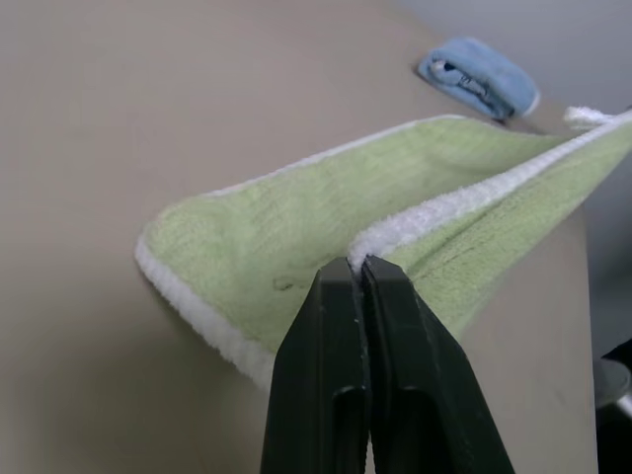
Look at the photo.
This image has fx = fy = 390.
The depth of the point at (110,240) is 0.183 metres.
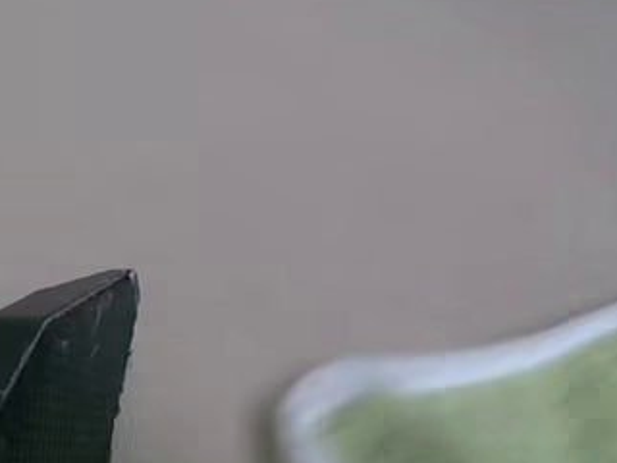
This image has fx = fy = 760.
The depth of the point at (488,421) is 0.187 metres.
